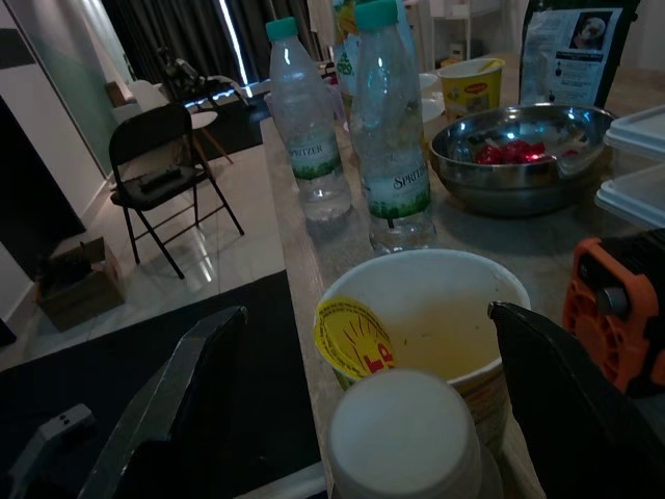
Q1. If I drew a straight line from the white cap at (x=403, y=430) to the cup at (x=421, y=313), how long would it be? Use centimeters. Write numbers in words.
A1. fourteen centimetres

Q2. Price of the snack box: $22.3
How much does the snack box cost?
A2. $22.3

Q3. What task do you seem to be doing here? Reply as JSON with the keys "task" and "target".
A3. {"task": "handling items on a cluttered table", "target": "open cup with a peeled-back yellow lid"}

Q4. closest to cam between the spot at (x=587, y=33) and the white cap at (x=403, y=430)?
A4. the white cap at (x=403, y=430)

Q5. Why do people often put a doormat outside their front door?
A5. So that people can wipe dirt off their shoes before coming in.

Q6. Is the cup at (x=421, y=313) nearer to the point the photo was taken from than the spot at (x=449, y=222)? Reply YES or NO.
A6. YES

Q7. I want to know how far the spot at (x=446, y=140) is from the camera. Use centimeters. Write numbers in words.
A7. forty-six centimetres

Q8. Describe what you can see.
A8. A cluttered table holds clear bottles with green caps, cups, a metal bowl with red items and an orange and black device, with a black folding chair on the tiled floor beyond.

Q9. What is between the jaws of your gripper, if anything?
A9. A white rounded object and an open cup

